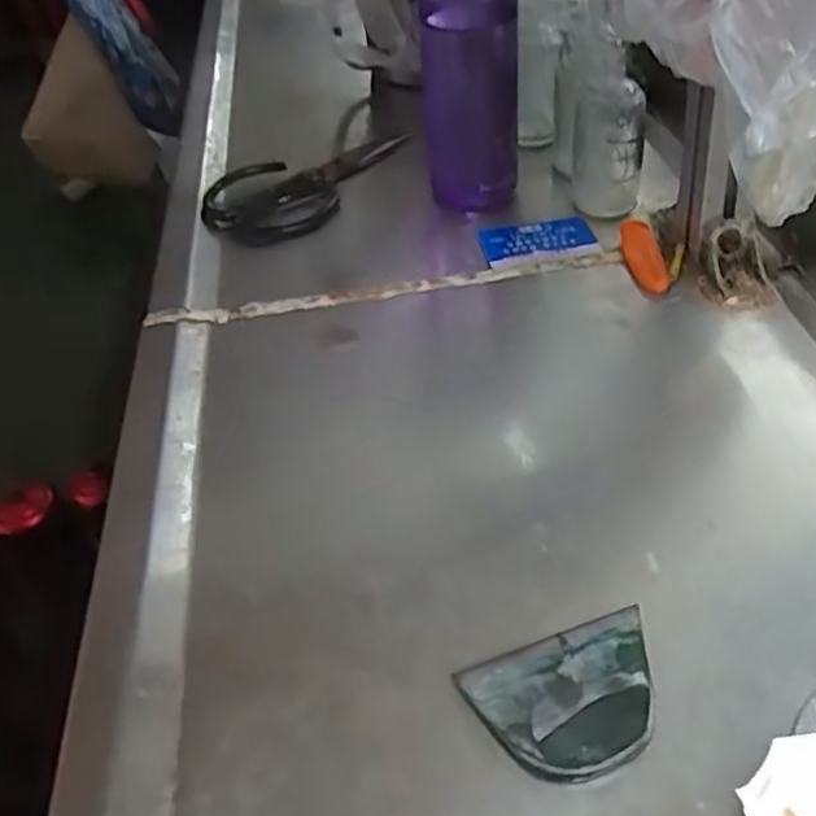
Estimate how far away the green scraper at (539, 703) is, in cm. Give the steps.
Edges: (455, 687), (641, 617)
True size ~ 8.1 cm
Size in pixels = sqrt((641 - 455)**2 + (687 - 617)**2) = 199 px
Focal length ~ 820 px
Distance = focal length * true size / size in pixels = 820 * 8.1 / 199 = 33.4 cm
